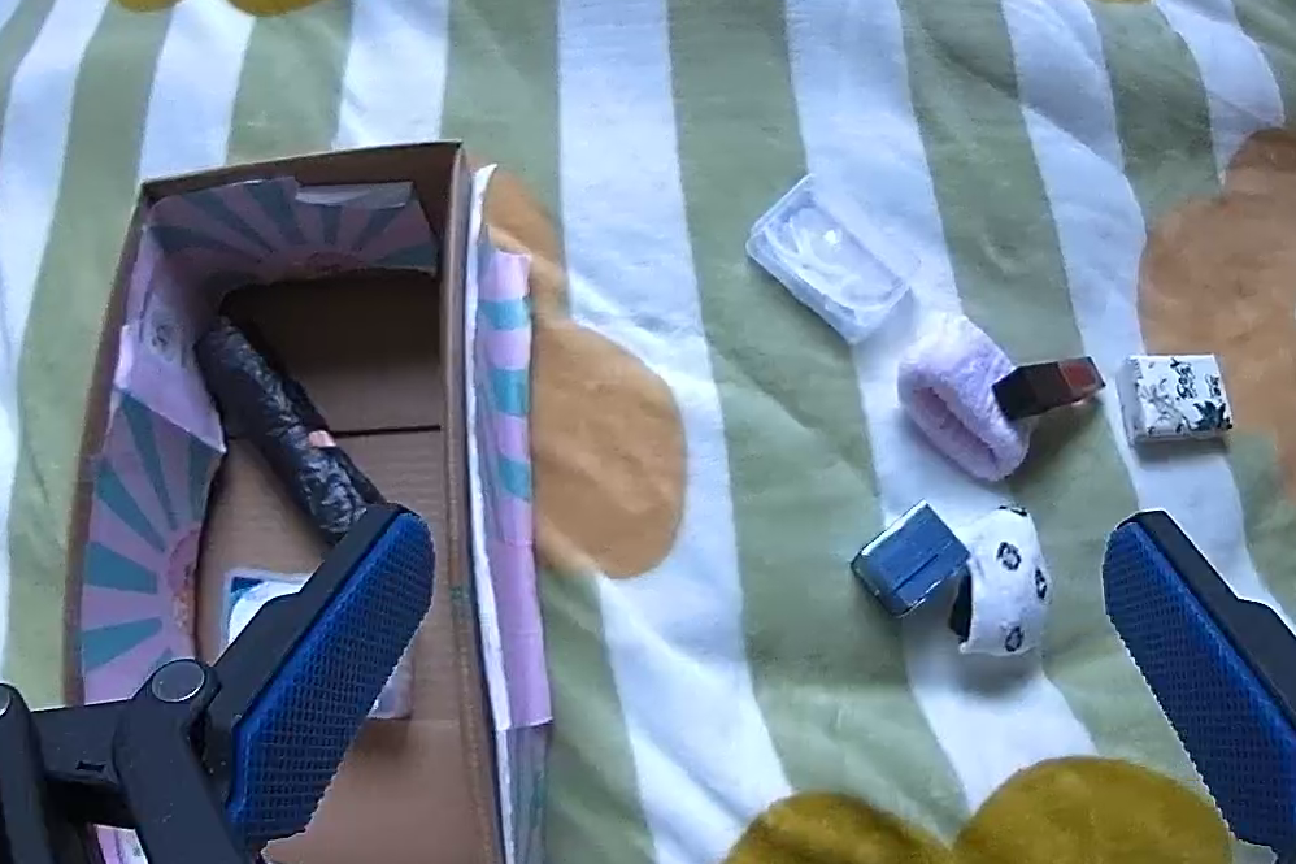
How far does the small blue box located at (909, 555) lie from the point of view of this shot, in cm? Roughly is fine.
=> 32 centimetres or so.
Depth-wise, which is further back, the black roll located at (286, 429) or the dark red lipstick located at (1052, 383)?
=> The dark red lipstick is the farther one.
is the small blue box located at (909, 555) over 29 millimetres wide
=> Yes
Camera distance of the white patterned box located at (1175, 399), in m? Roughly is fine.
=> The white patterned box located at (1175, 399) sits about 0.39 metres away.
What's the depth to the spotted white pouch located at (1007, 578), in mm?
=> Maybe 323 millimetres.
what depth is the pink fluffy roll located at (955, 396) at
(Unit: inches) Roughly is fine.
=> 14 inches from the camera.
